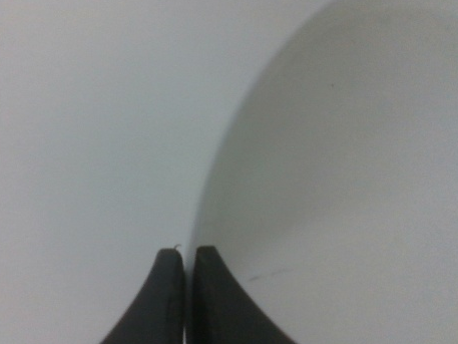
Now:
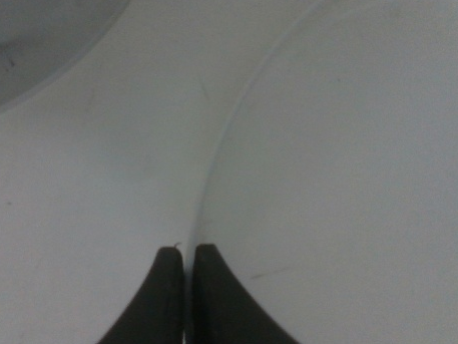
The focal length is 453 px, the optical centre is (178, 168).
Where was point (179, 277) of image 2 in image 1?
on the gripper
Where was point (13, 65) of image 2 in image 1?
out of view
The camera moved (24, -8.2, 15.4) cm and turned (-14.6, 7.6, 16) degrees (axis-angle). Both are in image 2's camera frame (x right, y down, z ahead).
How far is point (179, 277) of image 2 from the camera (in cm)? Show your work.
Same point in image 1: it moves with the camera, so can't triangulate
Depth by eye ≈ 9.9 cm
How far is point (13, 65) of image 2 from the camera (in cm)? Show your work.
Same point in image 1: out of view, so can't triangulate
Depth by eye ≈ 14.2 cm
